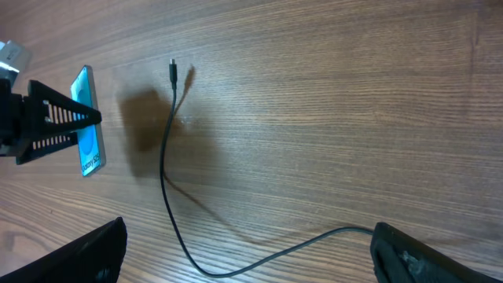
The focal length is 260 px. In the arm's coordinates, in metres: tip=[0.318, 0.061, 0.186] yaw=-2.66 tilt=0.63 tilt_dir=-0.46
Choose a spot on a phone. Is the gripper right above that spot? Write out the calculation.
Phone: pixel (91, 148)
Spot straight below the gripper: (322, 185)
Error right in the image ≈ -0.279 m
Error up in the image ≈ 0.040 m
Image right, in the arm's axes = (cos(yaw), sin(yaw)) = (cos(-2.66), sin(-2.66)) = (-0.886, -0.463)
Image up, in the arm's axes = (-sin(yaw), cos(yaw)) = (0.463, -0.886)
Move = error right × image right + error up × image up = -0.279 × (-0.886, -0.463) + 0.040 × (0.463, -0.886) = (0.266, 0.094) m
Target = tip + move = (0.318, 0.061) + (0.266, 0.094) = (0.584, 0.155) m
Distance to move = √(0.266² + 0.094²) = 0.282 m
Lined up (within 0.02 m)? 0.282 ≥ 0.02, so no
